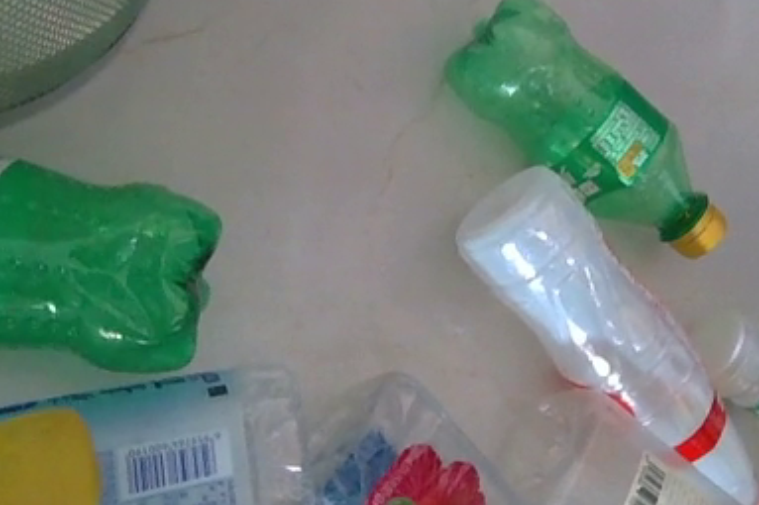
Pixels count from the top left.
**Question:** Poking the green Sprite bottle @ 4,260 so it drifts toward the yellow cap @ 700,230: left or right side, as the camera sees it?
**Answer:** left

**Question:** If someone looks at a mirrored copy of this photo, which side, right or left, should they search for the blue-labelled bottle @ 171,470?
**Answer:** right

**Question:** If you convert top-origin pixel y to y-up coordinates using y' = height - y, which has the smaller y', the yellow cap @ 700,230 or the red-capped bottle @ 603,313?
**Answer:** the red-capped bottle

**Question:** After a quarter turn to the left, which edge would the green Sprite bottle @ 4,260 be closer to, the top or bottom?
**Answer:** bottom

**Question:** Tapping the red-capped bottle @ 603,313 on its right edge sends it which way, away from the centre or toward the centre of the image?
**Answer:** toward the centre

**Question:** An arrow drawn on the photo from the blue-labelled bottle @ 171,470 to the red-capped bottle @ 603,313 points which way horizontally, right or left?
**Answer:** right

